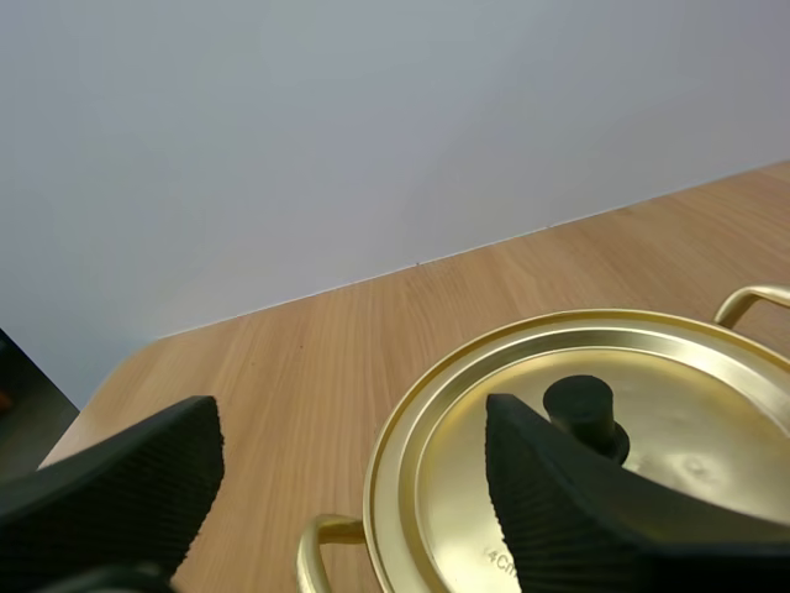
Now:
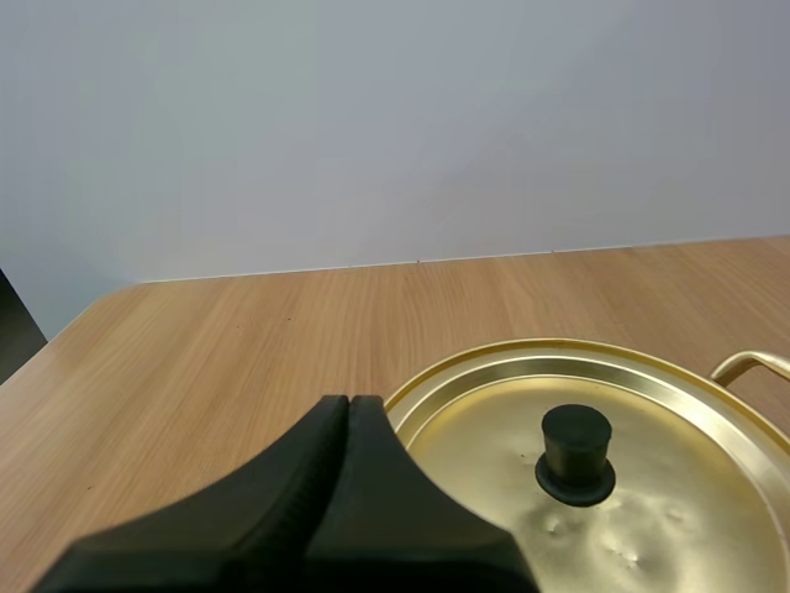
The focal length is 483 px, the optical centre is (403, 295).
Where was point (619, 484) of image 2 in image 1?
[633, 448]
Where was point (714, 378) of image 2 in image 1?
[717, 321]
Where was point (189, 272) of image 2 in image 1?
[200, 319]
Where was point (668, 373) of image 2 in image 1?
[670, 326]
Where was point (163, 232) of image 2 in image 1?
[167, 287]
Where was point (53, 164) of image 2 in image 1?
[53, 244]
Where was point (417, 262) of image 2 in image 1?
[417, 265]
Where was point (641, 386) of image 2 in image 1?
[645, 343]
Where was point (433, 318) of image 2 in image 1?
[440, 316]
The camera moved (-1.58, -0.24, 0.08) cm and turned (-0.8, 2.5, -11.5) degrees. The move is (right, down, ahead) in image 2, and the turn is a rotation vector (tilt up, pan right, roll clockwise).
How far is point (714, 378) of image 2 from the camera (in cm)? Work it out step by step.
Match in image 1: (717, 321)
Lens distortion: small
Corrected for the turn = (717, 321) rotated by (0.8, -2.5, 11.5) degrees = (677, 372)
Disparity in x = 677 − 714 = -37 px
Pixels from centre = 677 − 403 = 274 px
Depth = (focal length × move right − pixels from centre × move ahead) / disparity = (483 × (-1.58) − 274 × 0.08) / (-37) = (-763.14 − 21.92) / (-37) = -785.06 / (-37) = 21.2 cm
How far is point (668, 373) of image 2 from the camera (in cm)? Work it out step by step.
Match in image 1: (670, 326)
Lens distortion: small
Corrected for the turn = (670, 326) rotated by (0.8, -2.5, 11.5) degrees = (632, 368)
Disparity in x = 632 − 668 = -36 px
Pixels from centre = 632 − 403 = 229 px
Depth = (focal length × move right − pixels from centre × move ahead) / disparity = (483 × (-1.58) − 229 × 0.08) / (-36) = (-763.14 − 18.32) / (-36) = -781.46 / (-36) = 21.7 cm
